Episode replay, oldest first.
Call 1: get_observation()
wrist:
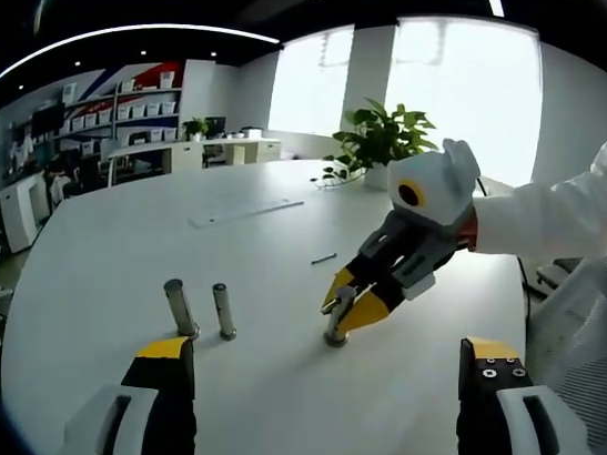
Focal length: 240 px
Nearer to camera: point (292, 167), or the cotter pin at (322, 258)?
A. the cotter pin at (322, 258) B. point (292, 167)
A
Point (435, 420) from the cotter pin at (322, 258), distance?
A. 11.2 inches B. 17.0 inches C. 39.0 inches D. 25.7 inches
A
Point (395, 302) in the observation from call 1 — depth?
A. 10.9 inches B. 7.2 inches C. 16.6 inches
B
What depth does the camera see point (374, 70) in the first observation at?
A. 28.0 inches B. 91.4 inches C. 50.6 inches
B
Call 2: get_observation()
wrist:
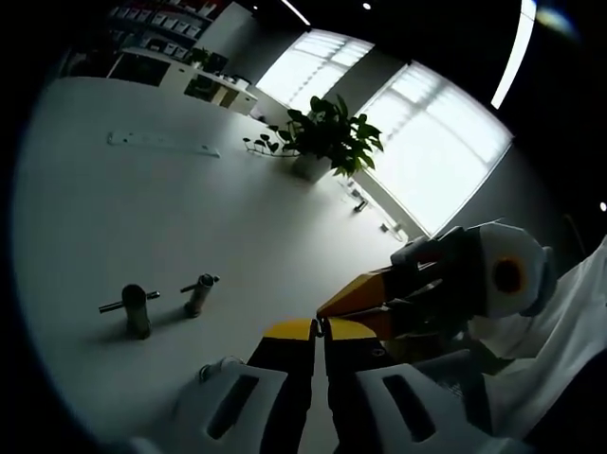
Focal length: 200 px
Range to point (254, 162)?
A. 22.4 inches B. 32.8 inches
A
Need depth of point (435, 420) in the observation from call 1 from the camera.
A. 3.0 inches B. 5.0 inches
B
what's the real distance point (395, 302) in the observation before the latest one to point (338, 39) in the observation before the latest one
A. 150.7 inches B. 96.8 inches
A
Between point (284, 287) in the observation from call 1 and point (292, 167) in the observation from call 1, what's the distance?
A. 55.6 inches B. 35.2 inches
B
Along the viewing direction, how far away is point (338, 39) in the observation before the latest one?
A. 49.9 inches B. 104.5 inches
B
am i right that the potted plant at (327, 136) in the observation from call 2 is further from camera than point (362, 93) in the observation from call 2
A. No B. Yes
A
